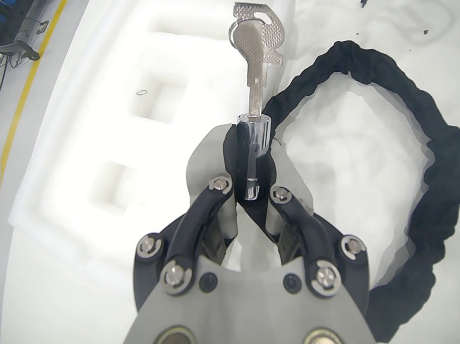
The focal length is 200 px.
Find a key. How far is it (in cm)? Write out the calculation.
Pixel: (257, 38)
Edge pixels: (251, 117), (258, 4)
Span in pixels = sqrt((258 - 251)^2 + (117 - 4)^2) = 113 px
Real span: about 5.8 cm
Distance = focal length * real span / span in pixels = 200 * 5.8 / 113 = 10.3 cm
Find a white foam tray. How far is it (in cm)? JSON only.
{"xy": [103, 181], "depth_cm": 17.9}
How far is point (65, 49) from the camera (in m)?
1.253
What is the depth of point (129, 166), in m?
0.174
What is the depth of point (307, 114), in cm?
18.9
